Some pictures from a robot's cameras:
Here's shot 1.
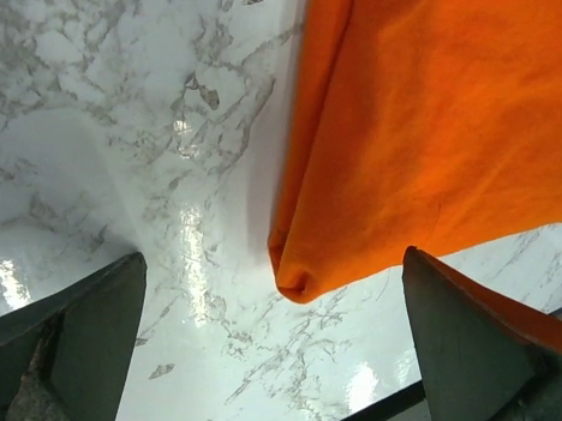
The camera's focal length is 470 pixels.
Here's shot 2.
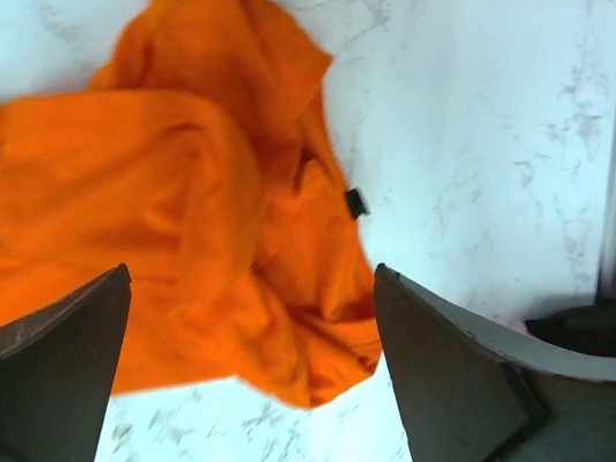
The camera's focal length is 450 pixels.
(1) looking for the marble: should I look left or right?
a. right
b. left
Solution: a
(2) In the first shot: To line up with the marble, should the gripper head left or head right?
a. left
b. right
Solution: a
